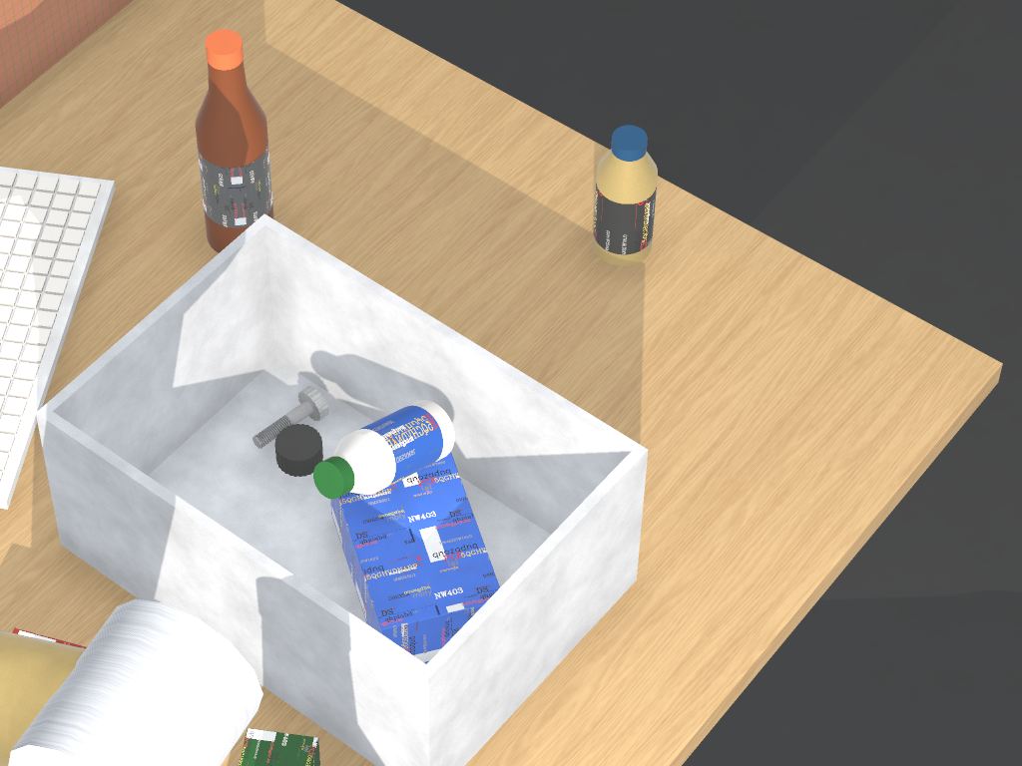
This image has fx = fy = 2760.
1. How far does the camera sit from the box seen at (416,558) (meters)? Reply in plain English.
The z-distance from the camera to the box seen at (416,558) is 2.12 m.
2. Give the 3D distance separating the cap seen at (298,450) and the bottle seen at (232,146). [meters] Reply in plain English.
The direct distance between the cap seen at (298,450) and the bottle seen at (232,146) works out to 0.26 m.
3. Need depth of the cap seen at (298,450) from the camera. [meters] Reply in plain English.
Looking through the camera, the cap seen at (298,450) is about 2.24 m away.
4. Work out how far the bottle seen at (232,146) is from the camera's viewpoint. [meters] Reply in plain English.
The camera sees the bottle seen at (232,146) at a depth of 2.29 m.
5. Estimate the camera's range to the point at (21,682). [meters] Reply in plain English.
The picture puts the point at (21,682) at a depth of 1.55 m.
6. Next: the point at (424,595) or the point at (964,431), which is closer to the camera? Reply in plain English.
In the depth comparison of the point at (424,595) and the point at (964,431), the closer one is the point at (424,595).
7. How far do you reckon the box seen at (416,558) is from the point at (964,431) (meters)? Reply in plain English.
Straight-line distance, the box seen at (416,558) to the point at (964,431): 1.28 m.
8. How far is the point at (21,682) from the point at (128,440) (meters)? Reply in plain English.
In the real scene, the point at (21,682) and the point at (128,440) are separated by 0.66 m, point to point.
